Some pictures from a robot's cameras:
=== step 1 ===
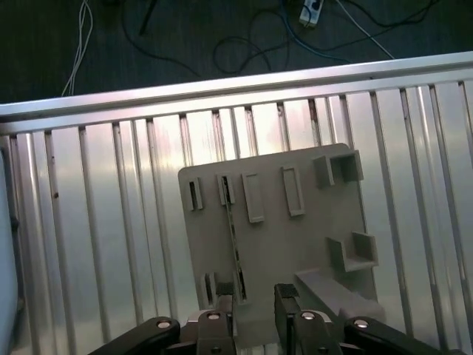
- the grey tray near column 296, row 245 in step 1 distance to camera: 34.3 cm.
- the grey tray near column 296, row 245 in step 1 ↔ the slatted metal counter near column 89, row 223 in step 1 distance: 24.3 cm.
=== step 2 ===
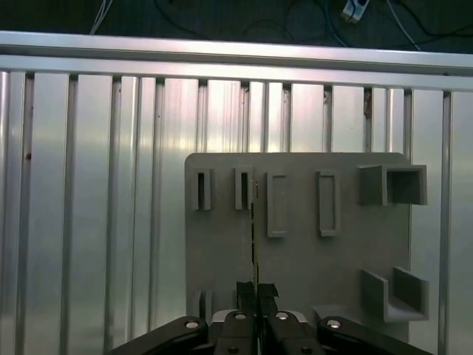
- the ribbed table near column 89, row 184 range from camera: 26.8 cm.
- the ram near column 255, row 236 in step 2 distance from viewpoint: 26.4 cm.
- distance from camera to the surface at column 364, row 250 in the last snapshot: 26.9 cm.
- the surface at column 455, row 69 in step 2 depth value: 28.4 cm.
